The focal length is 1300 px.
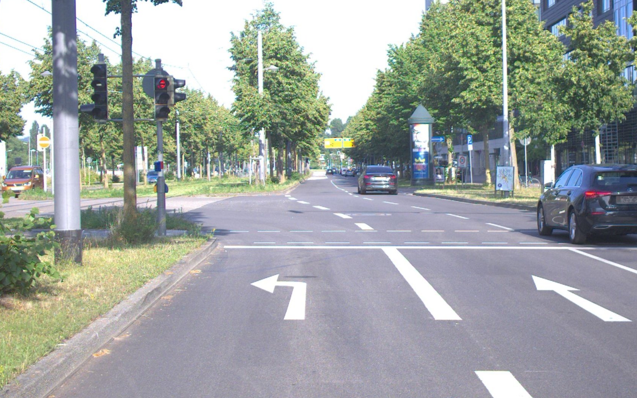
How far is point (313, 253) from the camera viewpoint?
2108 cm

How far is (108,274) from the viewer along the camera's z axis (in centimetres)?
1521

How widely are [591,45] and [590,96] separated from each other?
1.59 metres

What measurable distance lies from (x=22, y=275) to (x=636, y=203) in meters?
13.0

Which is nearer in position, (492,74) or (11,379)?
(11,379)

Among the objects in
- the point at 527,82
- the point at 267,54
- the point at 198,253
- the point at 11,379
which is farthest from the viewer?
the point at 267,54

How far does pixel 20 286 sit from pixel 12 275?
0.52 ft

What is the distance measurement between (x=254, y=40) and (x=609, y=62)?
39.8m

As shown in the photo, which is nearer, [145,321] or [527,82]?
[145,321]

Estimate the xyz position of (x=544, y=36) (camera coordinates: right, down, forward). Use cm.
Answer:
(967, -692, 5559)

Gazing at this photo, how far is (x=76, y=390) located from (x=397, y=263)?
1061 cm

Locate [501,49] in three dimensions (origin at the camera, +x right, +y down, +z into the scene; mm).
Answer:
(7854, -6388, 55708)

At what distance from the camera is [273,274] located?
56.4ft

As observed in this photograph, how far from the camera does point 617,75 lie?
38907mm

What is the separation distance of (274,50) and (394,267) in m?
59.2

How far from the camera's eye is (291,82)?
252 feet

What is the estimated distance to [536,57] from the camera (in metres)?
56.0

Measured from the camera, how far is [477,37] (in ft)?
182

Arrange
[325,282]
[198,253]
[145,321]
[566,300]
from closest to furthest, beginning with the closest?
[145,321]
[566,300]
[325,282]
[198,253]

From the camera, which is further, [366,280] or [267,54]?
[267,54]

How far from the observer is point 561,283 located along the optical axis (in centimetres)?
1612

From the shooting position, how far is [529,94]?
48266 millimetres

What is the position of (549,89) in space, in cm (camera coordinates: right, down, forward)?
(868, -408, 4881)
